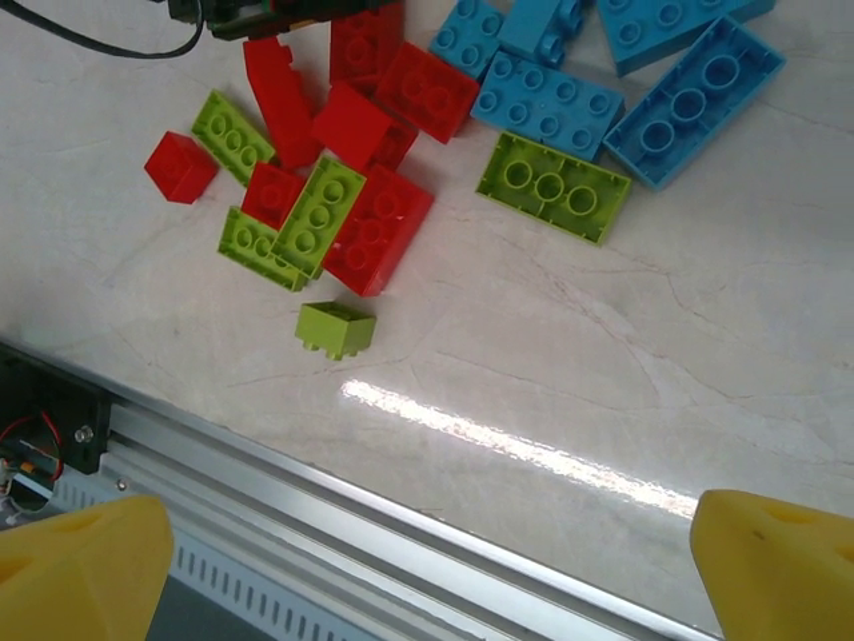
Prompt: If a sheet were pulled sideways across the picture so it covered the blue brick @ (727, 66) before the lime green brick @ (555, 187), which side would it come from, right or left?
Response: Right.

Prompt: If the camera were centred on the blue brick @ (727, 66) and should pan to centre the small lime green cube @ (336, 327), which pan direction would be an error, left or right?
Response: Right.

Prompt: If the lime green brick @ (555, 187) were packed so it is in the same image column as the small lime green cube @ (336, 327), would that mean pushing it right?
Response: No.

